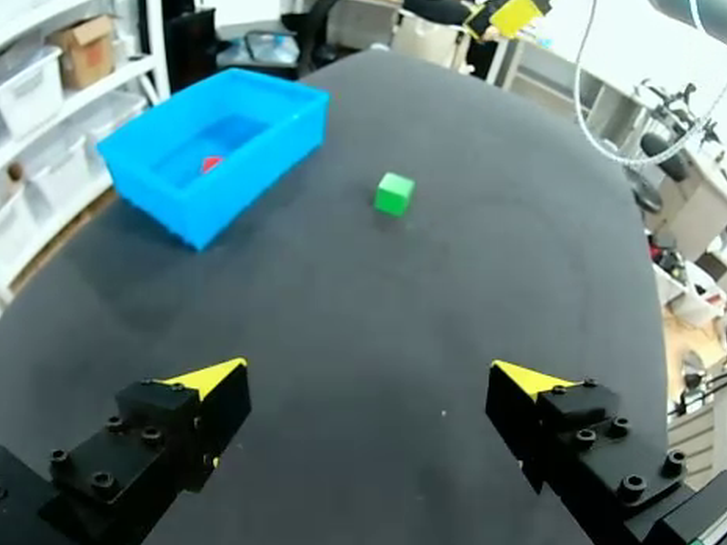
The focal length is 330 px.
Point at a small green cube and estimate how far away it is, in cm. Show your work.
Pixel: (394, 193)
Edge pixels: (387, 213), (400, 176)
Span in pixels = sqrt((400 - 387)^2 + (213 - 176)^2) = 39 px
Real span: about 4.1 cm
Distance = focal length * real span / span in pixels = 330 * 4.1 / 39 = 34.7 cm
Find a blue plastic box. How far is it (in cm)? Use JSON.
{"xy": [245, 119], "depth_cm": 42.4}
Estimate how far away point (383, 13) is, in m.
2.292
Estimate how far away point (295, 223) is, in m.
0.315
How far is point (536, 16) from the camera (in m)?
0.189
